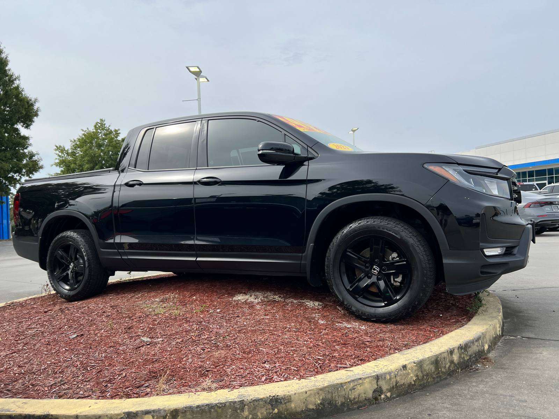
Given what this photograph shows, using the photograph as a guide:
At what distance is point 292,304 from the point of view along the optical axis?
379 cm

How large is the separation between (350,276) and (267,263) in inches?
29.0

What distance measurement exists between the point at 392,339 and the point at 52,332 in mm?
2743

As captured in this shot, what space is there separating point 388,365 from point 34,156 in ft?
98.3

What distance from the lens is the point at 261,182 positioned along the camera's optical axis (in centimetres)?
372

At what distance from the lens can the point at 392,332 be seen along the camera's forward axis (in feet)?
10.5

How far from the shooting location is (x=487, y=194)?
127 inches

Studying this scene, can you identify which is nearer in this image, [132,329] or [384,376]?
[384,376]

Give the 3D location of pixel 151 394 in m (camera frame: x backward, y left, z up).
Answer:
(-2.38, 0.72, -1.04)

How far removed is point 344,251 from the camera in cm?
344

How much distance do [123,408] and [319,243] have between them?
1964mm

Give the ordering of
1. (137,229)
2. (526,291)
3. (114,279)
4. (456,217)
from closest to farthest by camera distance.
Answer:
(456,217) < (137,229) < (526,291) < (114,279)

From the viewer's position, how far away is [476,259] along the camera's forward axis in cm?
312

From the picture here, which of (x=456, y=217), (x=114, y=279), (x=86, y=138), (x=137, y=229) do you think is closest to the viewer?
(x=456, y=217)

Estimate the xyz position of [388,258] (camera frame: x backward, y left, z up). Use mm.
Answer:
(-3406, -874, -397)

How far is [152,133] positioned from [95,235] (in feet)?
4.20

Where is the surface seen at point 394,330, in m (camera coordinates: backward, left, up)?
(-3.21, -0.87, -0.92)

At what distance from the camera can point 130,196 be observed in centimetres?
439

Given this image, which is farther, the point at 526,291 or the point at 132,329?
the point at 526,291

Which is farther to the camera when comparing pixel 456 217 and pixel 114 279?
pixel 114 279

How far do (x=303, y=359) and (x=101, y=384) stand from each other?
4.06ft

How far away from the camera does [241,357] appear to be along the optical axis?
276cm

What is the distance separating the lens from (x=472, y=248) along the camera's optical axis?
10.2ft
